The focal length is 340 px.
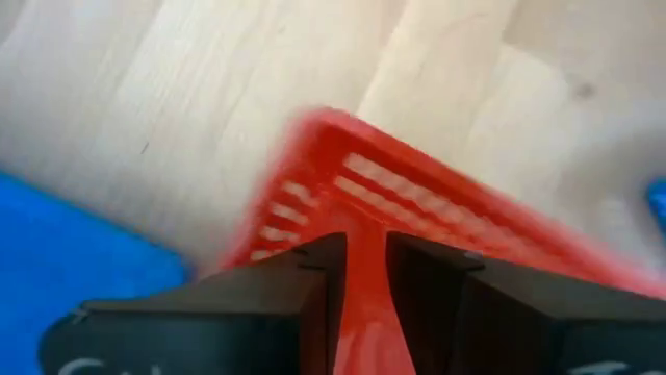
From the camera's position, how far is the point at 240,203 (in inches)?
5.09

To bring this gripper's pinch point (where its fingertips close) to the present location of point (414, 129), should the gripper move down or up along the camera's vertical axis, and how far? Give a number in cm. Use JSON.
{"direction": "up", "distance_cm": 4.4}

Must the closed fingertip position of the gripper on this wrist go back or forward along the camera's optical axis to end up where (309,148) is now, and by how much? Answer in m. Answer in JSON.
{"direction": "forward", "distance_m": 0.021}

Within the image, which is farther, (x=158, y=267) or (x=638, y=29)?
(x=638, y=29)

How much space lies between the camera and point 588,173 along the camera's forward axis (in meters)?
0.141

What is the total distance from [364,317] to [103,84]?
134 millimetres

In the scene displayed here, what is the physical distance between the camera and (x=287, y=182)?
0.423ft

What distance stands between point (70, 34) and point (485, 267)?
16.4 cm

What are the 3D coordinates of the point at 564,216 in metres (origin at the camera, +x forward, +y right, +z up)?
(0.139, 0.095, -0.010)

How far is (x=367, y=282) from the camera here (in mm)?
130

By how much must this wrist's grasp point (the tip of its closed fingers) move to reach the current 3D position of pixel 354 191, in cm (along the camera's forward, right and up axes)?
(2.3, -0.3, 1.9)

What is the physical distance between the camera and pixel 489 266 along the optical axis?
0.216 feet

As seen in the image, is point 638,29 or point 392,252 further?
point 638,29

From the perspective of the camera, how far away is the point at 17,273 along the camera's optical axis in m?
0.118

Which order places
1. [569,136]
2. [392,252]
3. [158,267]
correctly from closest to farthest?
[392,252]
[158,267]
[569,136]

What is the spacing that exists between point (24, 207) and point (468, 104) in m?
0.172

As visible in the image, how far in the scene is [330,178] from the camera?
132mm

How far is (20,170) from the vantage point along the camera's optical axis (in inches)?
4.87

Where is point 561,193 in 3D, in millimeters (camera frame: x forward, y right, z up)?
(139, 94, -1)

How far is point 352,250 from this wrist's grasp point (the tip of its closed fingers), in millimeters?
22

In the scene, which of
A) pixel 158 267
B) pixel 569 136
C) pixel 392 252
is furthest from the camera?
pixel 569 136

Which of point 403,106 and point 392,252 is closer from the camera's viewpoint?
point 392,252

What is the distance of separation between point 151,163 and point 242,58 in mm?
54

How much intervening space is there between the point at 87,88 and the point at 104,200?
44 mm

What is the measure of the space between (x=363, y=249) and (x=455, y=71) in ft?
0.271

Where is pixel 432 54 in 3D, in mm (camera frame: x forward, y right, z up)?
(139, 40, 57)

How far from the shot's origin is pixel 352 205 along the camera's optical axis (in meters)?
0.132
